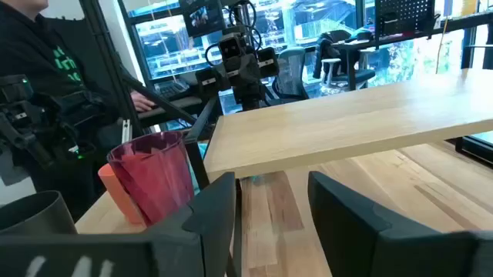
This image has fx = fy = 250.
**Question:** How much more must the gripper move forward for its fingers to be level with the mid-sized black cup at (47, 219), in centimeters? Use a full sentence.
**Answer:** Along the gripper's pointing direction, the mid-sized black cup at (47, 219) lies ahead of the fingertips by 11.0 centimeters.

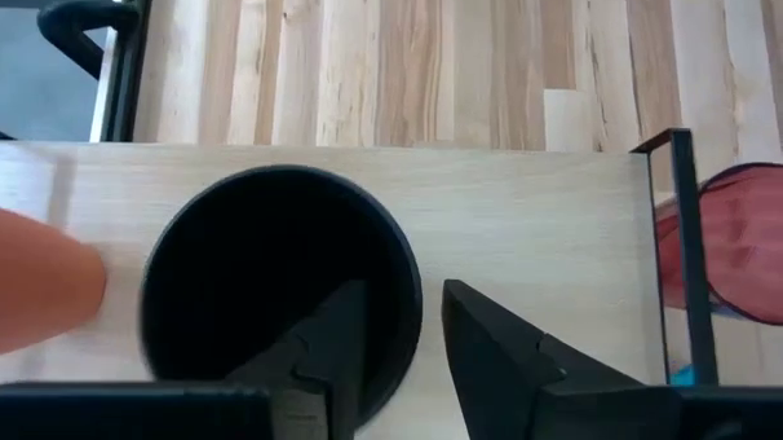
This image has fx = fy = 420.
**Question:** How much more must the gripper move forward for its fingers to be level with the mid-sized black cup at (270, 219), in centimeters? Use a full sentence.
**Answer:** Along the gripper's pointing direction, the mid-sized black cup at (270, 219) lies ahead of the fingertips by 3.6 centimeters.

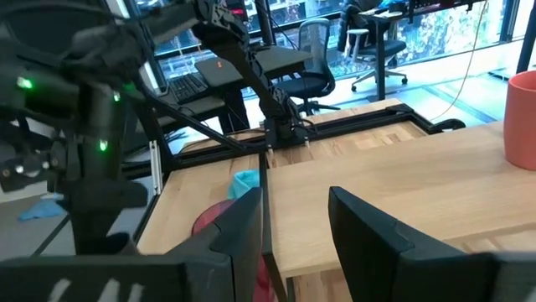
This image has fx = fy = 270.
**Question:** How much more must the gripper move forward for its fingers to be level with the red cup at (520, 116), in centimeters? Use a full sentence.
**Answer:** Along the gripper's pointing direction, the red cup at (520, 116) lies ahead of the fingertips by 21.0 centimeters.

